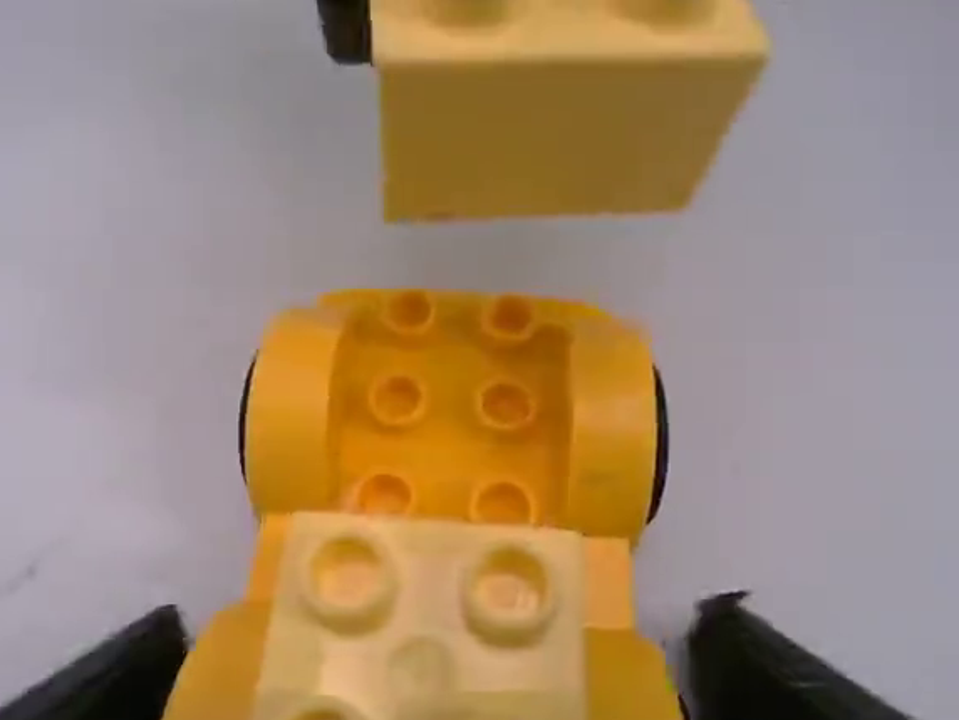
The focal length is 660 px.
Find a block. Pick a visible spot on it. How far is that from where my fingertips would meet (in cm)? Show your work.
Where the fingertips would meet: at (442, 640), depth ≈ 9.5 cm
Block: at (530, 103), depth ≈ 5.4 cm
Ahead = object depth - fingertip depth = 5.4 - 9.5 = -4.1 cm
Right of the fingertips ≈ 0.7 cm
Down from the fingertips ≈ -5.9 cm
Distance = √(ahead² + right² + down²) = √((-4.1)² + 0.7² + (-5.9)²) = 7.2 cm
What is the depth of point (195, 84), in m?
0.18
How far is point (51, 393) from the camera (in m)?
0.13
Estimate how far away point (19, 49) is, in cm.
18.7
